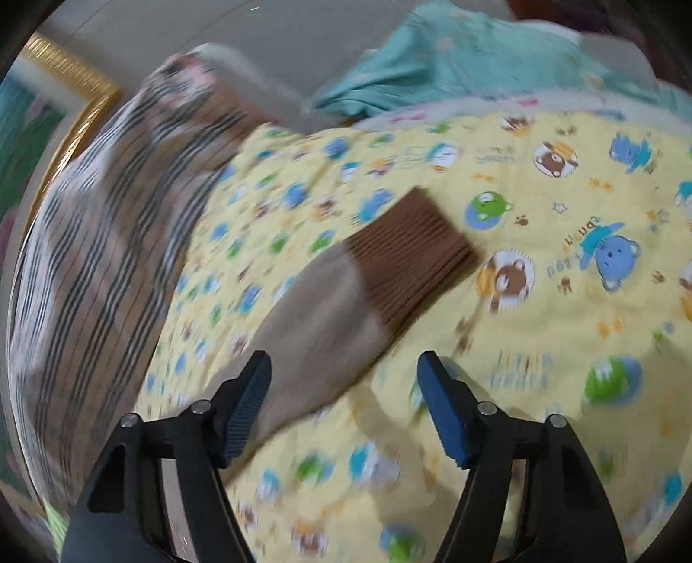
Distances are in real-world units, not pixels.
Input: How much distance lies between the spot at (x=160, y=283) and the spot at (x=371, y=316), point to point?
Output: about 19.7 inches
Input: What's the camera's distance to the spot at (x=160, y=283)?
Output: about 17.8 inches
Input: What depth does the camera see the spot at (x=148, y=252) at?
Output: about 18.0 inches
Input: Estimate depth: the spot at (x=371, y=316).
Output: about 5.4 inches
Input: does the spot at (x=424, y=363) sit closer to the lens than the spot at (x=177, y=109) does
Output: yes
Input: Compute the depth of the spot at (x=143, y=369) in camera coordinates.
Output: about 15.7 inches
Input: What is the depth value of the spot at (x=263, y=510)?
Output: about 5.0 inches
